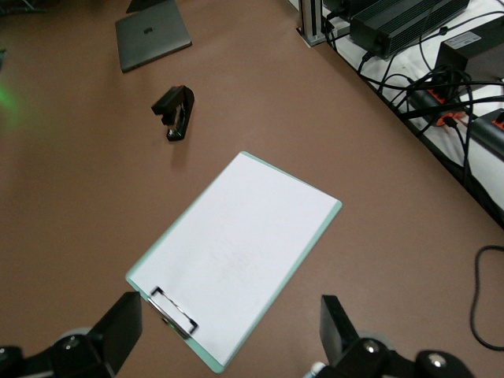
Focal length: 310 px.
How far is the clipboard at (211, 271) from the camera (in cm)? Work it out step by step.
Physical size ≈ 30.8 cm
Edges: (171, 327), (284, 172)
Size in pixels = √((284 - 171)² + (327 - 172)²) = 192 px
Depth = focal length × physical size / size in pixels = 310 × 30.8 / 192 = 49.7 cm
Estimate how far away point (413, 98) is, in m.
0.567
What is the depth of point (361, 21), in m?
0.666
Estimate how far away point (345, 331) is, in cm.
11.5
